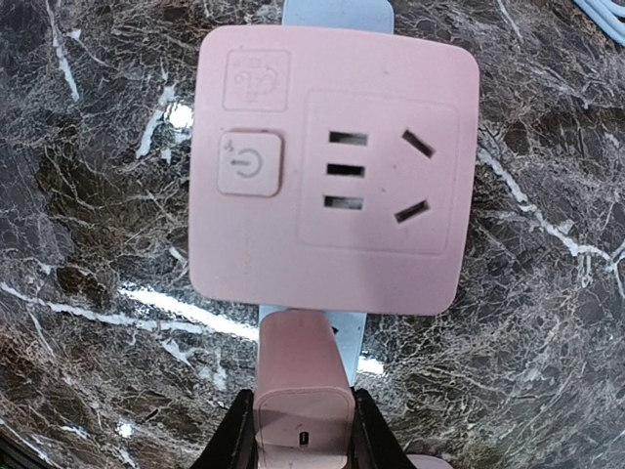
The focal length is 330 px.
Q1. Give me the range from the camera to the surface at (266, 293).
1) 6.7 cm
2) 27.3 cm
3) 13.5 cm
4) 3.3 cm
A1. 1) 6.7 cm

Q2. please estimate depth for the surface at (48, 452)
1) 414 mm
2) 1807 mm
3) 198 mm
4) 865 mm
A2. 3) 198 mm

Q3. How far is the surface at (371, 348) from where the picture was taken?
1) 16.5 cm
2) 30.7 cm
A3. 1) 16.5 cm

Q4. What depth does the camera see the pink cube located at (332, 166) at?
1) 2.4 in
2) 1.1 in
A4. 1) 2.4 in

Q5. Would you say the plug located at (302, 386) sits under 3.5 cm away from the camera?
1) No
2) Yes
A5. 1) No

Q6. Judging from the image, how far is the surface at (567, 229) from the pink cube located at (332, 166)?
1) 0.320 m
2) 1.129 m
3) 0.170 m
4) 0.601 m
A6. 3) 0.170 m

